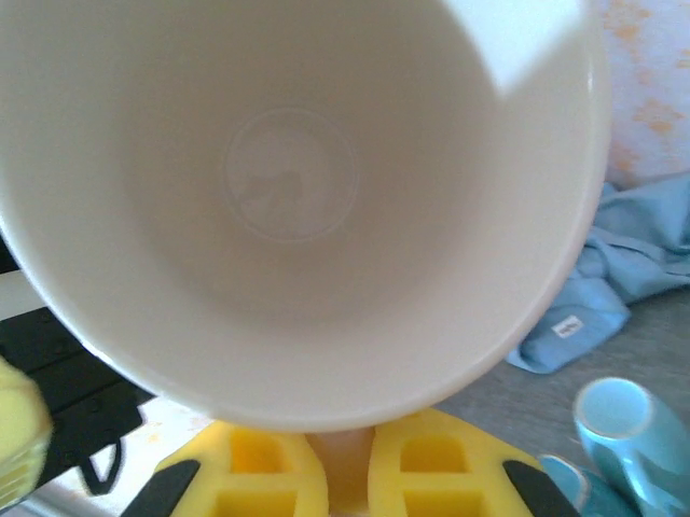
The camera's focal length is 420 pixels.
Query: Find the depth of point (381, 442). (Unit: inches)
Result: Around 2.7 in.
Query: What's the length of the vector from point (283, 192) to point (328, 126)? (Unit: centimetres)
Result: Around 2.2 cm.
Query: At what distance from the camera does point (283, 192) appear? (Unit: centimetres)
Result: Somewhere near 11.6 cm.
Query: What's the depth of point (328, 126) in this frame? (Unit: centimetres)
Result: It's 11.4 cm away.
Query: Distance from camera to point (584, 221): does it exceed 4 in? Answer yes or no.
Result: no
